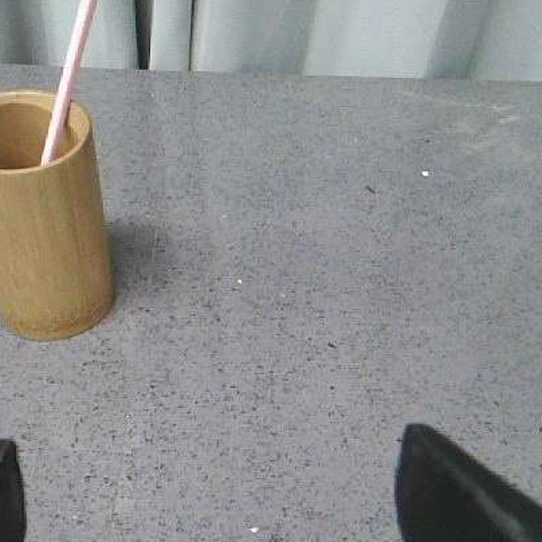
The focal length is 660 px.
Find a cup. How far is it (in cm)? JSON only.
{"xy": [35, 219], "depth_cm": 34.1}
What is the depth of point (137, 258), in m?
0.47
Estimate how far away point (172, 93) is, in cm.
63.5
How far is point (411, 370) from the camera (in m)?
0.40
